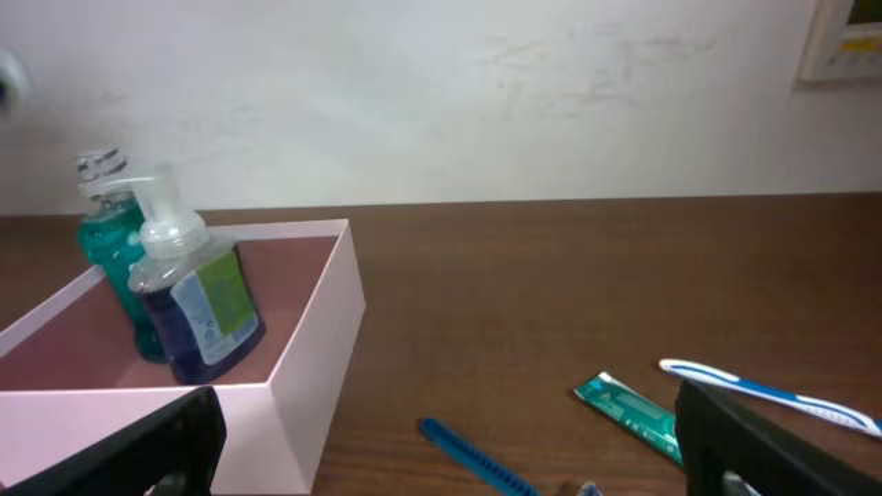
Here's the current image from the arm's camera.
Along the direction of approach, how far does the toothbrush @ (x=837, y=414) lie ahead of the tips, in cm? 13.7 centimetres
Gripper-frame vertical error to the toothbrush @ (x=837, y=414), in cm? Down: 13.7 centimetres
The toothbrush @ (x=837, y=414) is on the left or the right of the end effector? Right
